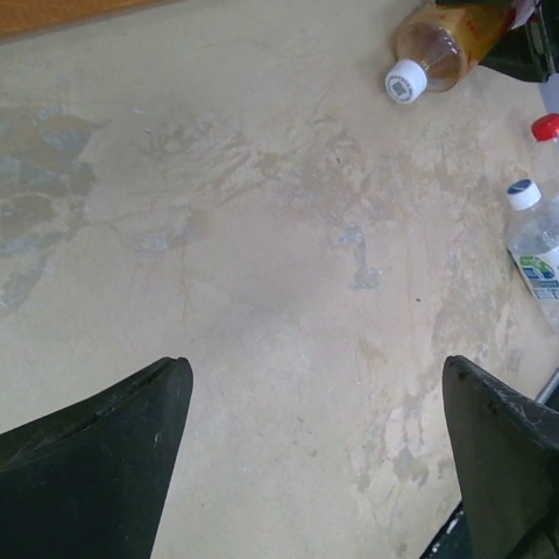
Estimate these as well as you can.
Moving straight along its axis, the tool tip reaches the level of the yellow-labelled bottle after 32.7cm.
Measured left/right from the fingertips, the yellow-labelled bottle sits 9.2cm to the right.
